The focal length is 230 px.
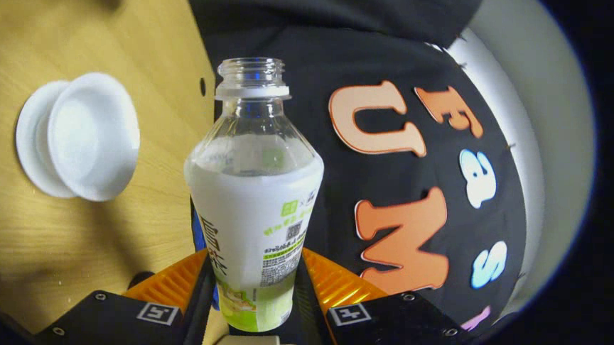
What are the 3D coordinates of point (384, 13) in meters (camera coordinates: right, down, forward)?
(0.350, -0.658, 0.632)

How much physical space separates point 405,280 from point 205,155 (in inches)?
18.76

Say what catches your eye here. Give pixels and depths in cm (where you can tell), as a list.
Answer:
- teacup [92, 135]
- bottle [255, 210]: 7.2 cm

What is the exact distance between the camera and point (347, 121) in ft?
1.623

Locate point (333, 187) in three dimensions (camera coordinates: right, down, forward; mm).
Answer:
(52, 33, 432)

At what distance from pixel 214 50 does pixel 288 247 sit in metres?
0.655

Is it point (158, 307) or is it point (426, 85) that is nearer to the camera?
point (158, 307)

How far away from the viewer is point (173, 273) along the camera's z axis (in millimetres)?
95

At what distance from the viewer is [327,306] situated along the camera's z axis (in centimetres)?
8.4

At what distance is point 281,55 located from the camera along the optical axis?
1.766ft

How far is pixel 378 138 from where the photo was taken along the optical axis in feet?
1.613

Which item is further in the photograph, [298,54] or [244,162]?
[298,54]

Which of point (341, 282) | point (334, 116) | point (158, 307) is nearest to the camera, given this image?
point (158, 307)

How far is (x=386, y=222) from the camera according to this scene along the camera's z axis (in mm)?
420

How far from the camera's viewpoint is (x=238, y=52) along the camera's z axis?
52.4 cm

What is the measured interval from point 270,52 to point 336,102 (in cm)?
25.1

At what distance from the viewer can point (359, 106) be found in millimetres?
519
